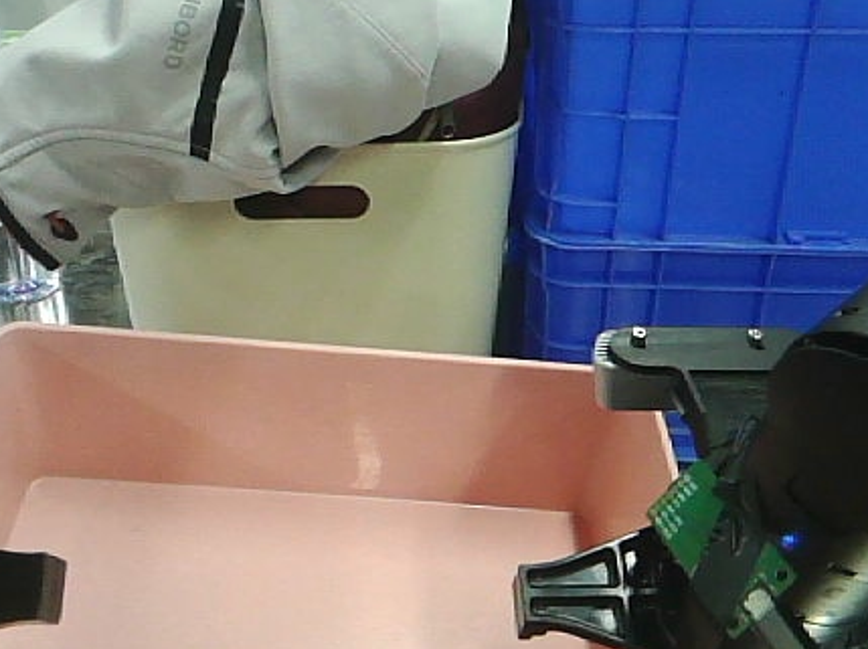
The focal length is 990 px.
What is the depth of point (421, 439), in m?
0.52
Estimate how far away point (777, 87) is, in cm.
55.6
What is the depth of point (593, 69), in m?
0.55
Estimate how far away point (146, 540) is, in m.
0.50
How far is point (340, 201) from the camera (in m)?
0.58
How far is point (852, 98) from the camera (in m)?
0.56
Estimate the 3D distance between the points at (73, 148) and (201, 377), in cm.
12.5
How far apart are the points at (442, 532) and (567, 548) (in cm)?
6.8
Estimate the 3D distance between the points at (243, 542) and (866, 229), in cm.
40.0
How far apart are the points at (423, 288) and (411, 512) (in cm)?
13.5
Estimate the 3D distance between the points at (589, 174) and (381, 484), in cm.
21.3
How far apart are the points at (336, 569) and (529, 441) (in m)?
0.12
